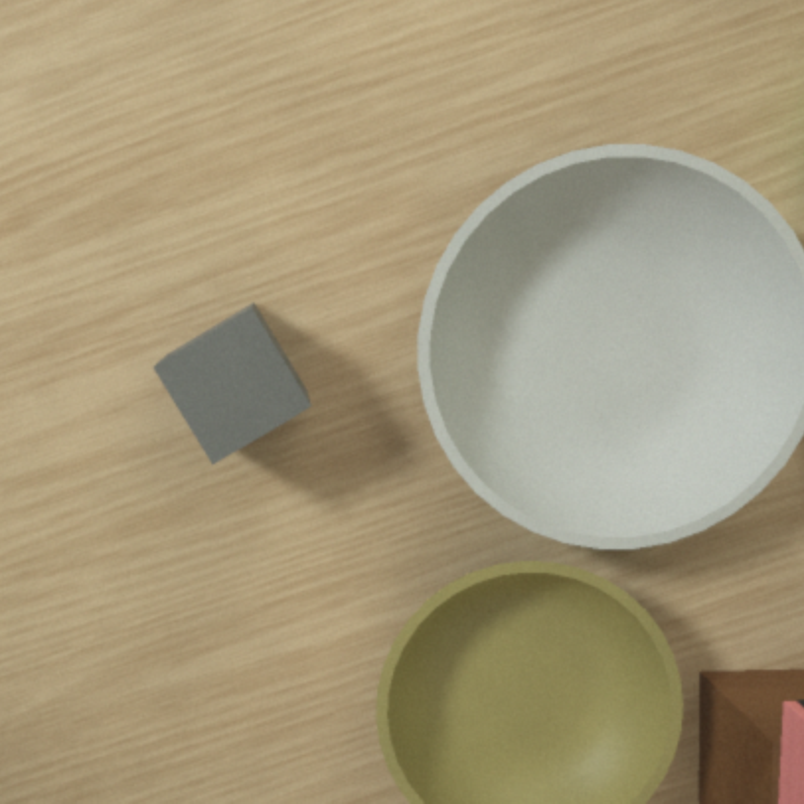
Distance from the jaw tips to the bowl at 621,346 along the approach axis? About 14.4 cm
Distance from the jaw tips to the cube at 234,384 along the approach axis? About 12.0 cm
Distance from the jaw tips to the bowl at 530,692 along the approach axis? About 14.4 cm
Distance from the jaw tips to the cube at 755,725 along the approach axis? About 11.8 cm
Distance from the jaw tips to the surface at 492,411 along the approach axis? About 14.2 cm
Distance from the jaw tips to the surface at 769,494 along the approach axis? About 14.8 cm
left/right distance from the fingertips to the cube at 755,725 11.0 cm to the right
